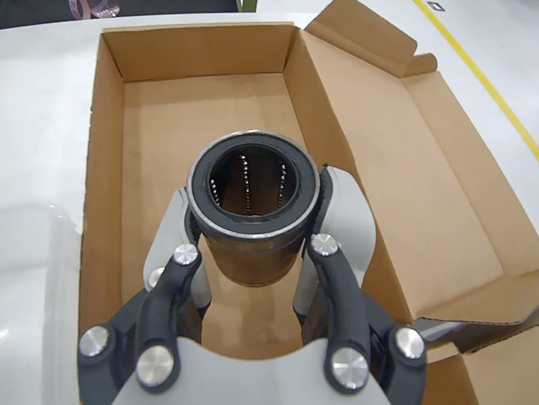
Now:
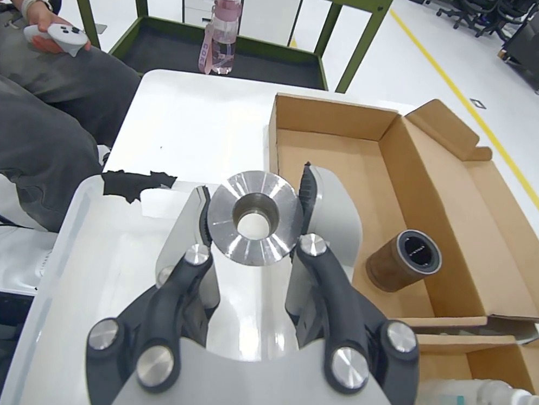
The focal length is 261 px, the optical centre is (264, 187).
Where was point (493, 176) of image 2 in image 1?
[441, 91]
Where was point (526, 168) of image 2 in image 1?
[490, 71]
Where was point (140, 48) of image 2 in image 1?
[0, 8]
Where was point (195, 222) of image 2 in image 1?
moved
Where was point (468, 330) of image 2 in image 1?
hidden
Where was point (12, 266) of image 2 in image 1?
out of view
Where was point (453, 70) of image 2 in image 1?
out of view
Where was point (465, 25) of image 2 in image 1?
out of view
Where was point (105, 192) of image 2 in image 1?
out of view
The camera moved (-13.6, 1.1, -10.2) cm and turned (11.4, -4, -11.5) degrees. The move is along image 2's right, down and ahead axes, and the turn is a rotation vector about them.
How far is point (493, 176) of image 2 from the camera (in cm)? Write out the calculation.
Same point in image 1: (441, 91)
Lens distortion: too large to triangulate
Depth ≈ 48.5 cm
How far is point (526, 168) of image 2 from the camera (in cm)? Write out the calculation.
Same point in image 1: (490, 71)
Lens distortion: too large to triangulate
Depth ≈ 165.0 cm
